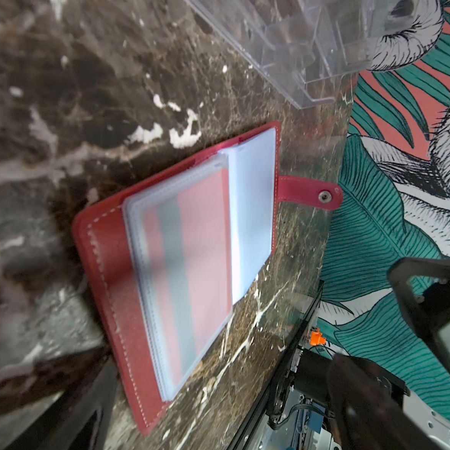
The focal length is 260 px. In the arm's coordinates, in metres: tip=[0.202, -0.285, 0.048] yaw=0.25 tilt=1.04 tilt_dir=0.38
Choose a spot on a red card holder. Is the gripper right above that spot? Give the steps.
Red card holder: pixel (98, 228)
Spot straight below the gripper: (164, 342)
Error right in the picture ~ -0.019 m
Error up in the picture ~ 0.053 m
Picture right, in the arm's axes = (cos(yaw), sin(yaw)) = (cos(0.25), sin(0.25)) = (0.969, 0.247)
Picture up, in the arm's axes = (-sin(yaw), cos(yaw)) = (-0.247, 0.969)
Move = error right * picture right + error up * picture up = -0.019 * (0.969, 0.247) + 0.053 * (-0.247, 0.969) = (-0.032, 0.047) m
Target = tip + move = (0.202, -0.285) + (-0.032, 0.047) = (0.170, -0.238) m
Distance to move = sqrt((-0.032)**2 + 0.047**2) = 0.057 m
Lined up (within 0.02 m)? 0.057 >= 0.02, so no
